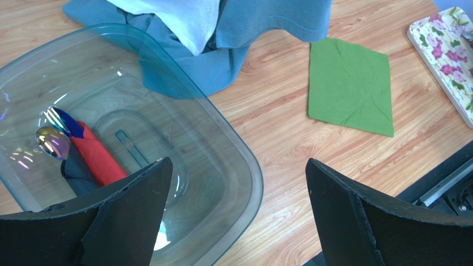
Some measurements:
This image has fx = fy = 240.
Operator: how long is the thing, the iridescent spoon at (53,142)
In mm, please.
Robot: Maybe 54mm.
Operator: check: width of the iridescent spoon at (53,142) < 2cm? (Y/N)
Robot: N
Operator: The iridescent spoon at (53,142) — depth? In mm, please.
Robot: The iridescent spoon at (53,142) sits about 341mm away.
